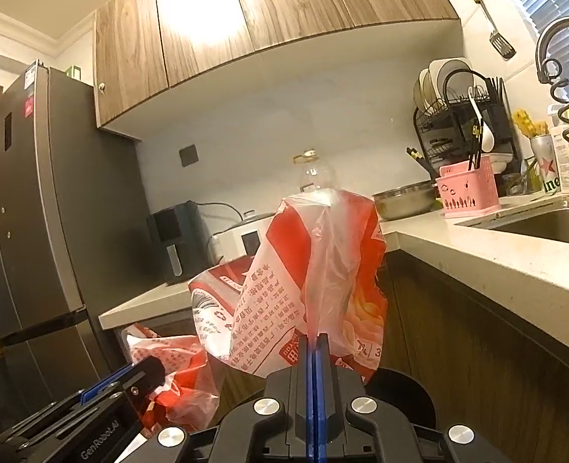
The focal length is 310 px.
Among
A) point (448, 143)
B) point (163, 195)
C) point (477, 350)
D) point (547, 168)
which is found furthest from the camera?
point (163, 195)

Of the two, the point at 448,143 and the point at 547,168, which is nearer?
the point at 547,168

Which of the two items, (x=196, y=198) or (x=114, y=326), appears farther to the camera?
(x=196, y=198)

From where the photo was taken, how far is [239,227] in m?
1.070

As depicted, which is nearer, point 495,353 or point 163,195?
point 495,353

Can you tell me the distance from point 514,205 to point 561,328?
61.1cm

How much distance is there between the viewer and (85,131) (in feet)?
3.394

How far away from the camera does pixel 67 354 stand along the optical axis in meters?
0.794

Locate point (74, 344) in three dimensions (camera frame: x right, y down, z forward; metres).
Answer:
(-0.691, 0.333, 0.787)

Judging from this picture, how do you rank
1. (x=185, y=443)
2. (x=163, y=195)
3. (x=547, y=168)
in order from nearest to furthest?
1. (x=185, y=443)
2. (x=547, y=168)
3. (x=163, y=195)

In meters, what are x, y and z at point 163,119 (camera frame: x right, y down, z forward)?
(-0.564, -0.530, 1.309)

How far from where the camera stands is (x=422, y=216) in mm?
960

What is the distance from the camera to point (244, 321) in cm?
12.6

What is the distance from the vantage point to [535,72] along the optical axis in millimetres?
609

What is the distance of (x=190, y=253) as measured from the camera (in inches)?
46.92

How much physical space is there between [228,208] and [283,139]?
39.1cm

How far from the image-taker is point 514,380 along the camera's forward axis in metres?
0.275

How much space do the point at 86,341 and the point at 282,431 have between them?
1010mm

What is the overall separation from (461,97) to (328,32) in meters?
0.524

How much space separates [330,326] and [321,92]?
4.534 ft

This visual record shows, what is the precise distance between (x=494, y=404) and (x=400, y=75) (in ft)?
4.530

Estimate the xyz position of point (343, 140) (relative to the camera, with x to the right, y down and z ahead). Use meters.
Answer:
(0.255, -0.405, 1.319)

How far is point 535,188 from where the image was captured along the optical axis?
0.751 meters
